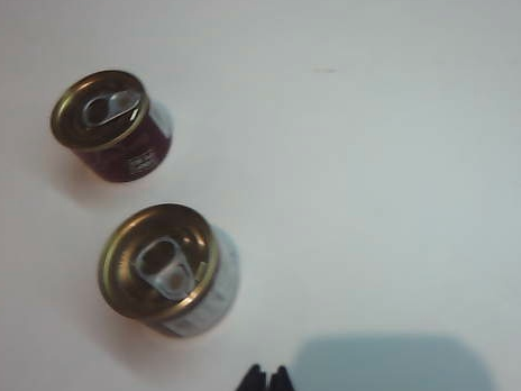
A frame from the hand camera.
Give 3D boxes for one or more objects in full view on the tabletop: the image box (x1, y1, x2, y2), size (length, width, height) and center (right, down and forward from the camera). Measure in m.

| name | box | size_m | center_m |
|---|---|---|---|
| small metal can | [99, 203, 239, 337] | [0.056, 0.055, 0.037] | [-0.039, 0.038, 0.250] |
| small metal can | [51, 71, 172, 182] | [0.056, 0.052, 0.037] | [-0.082, -0.037, 0.307] |

